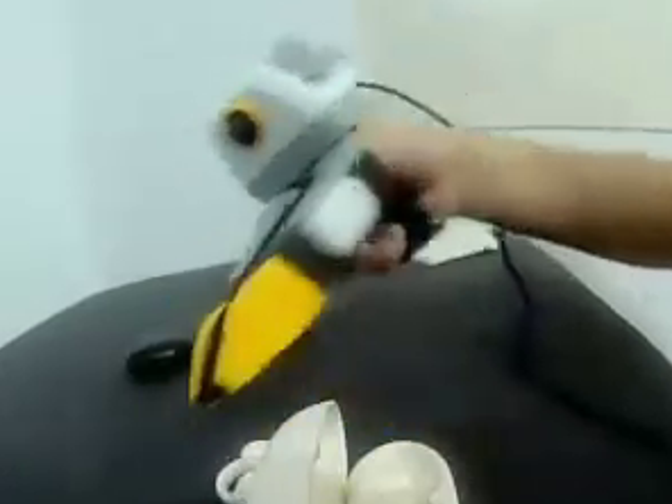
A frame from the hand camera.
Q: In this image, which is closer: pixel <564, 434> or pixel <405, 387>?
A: Pixel <564, 434>
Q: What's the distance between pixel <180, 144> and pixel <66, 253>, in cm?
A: 24.1 centimeters
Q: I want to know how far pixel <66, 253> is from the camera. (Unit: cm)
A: 67.6 centimeters
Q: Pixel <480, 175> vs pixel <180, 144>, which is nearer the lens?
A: Pixel <480, 175>
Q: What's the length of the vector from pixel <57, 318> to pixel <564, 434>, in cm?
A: 67.3 centimeters
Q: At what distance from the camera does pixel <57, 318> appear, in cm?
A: 61.6 centimeters
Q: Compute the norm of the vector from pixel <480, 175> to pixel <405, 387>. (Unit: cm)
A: 12.7 centimeters
